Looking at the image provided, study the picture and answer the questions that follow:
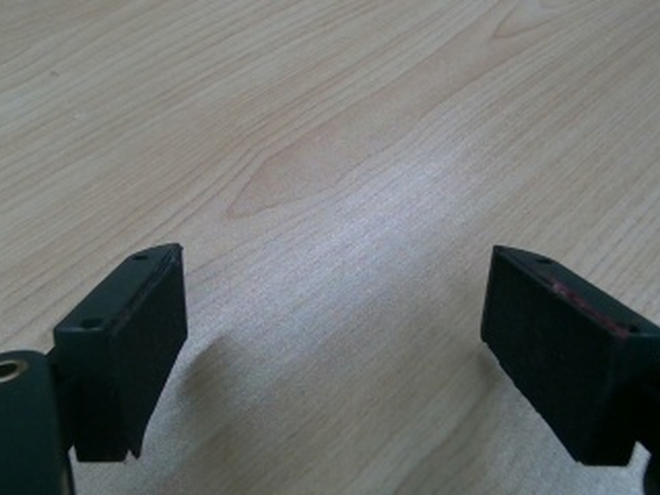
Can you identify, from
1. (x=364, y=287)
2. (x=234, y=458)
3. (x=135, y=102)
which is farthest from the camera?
(x=135, y=102)

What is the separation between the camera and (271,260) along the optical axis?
12.7cm

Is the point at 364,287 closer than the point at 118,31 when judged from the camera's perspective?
Yes

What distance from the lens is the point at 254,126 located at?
0.489ft

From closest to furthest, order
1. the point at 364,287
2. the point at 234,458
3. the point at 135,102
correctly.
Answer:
the point at 234,458 → the point at 364,287 → the point at 135,102

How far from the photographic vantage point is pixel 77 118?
148 millimetres

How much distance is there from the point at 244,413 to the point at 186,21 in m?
0.157

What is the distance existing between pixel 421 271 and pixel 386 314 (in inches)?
0.66

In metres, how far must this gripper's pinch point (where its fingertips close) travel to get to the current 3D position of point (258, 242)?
0.029

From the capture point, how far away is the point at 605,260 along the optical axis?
5.14 inches

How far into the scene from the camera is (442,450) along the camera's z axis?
10.4 centimetres

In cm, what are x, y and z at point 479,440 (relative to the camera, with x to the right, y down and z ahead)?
(3.4, 4.5, 10.6)

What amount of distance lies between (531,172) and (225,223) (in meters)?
0.097

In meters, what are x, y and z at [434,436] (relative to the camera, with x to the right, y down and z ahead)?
(0.024, 0.044, 0.106)

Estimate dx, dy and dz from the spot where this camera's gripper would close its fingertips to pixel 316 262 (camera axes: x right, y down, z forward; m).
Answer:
(-0.005, -0.002, 0.015)

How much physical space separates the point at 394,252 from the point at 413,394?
0.040 m

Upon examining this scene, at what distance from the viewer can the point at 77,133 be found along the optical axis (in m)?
0.145

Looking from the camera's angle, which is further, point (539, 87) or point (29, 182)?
point (539, 87)

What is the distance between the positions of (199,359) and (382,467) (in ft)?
0.166

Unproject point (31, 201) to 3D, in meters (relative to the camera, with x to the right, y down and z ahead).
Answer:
(-0.092, -0.014, 0.130)

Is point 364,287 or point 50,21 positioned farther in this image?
point 50,21

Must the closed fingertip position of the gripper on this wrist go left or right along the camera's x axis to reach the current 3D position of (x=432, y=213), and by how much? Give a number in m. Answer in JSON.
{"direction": "right", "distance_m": 0.030}

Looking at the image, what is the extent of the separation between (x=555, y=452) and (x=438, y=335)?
0.036 meters

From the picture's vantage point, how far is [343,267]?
0.127 m

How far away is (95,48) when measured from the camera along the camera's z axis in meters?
0.170

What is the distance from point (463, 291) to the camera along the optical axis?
4.92 inches

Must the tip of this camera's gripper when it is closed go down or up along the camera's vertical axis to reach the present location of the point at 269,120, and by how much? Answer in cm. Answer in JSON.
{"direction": "up", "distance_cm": 5.0}
